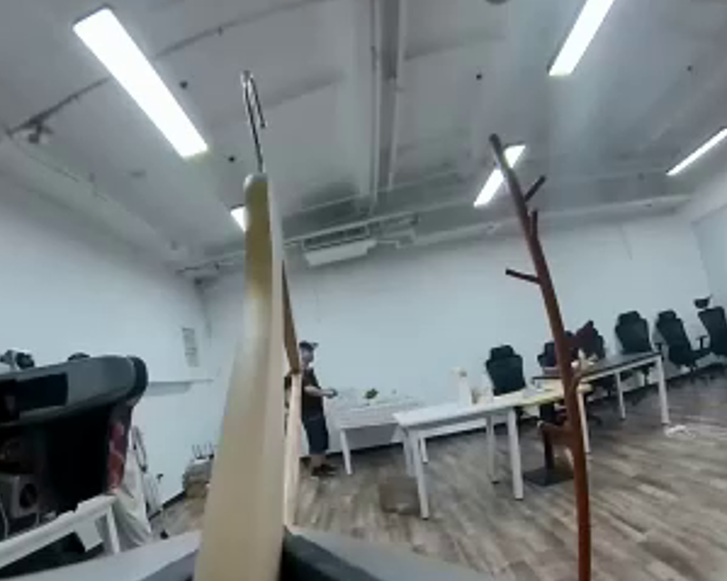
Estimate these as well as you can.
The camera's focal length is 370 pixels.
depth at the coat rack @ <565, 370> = 0.87 m
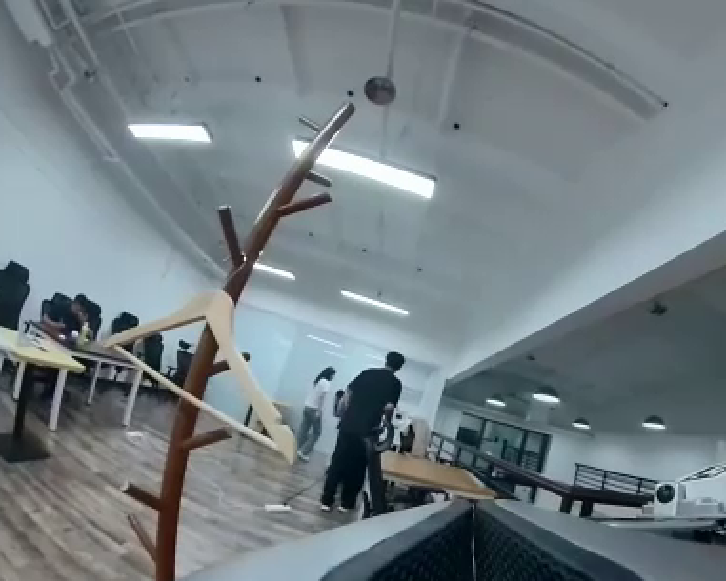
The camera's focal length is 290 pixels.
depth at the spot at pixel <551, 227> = 2.65 m
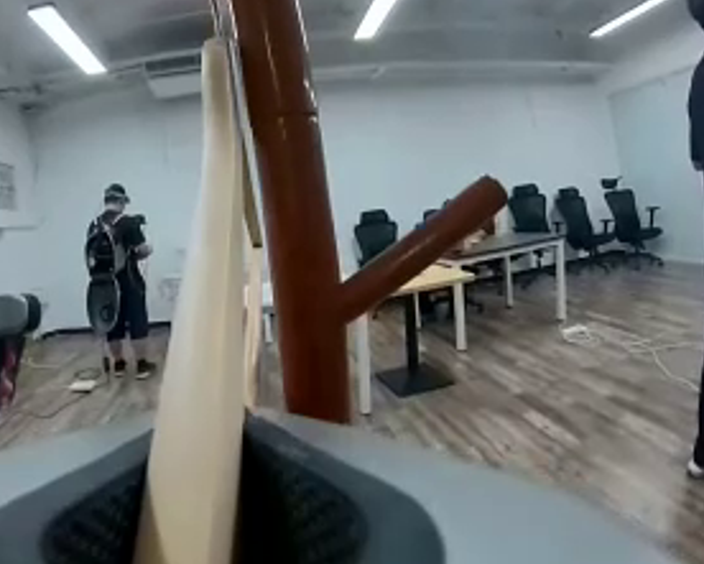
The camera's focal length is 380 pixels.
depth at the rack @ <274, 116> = 0.16 m
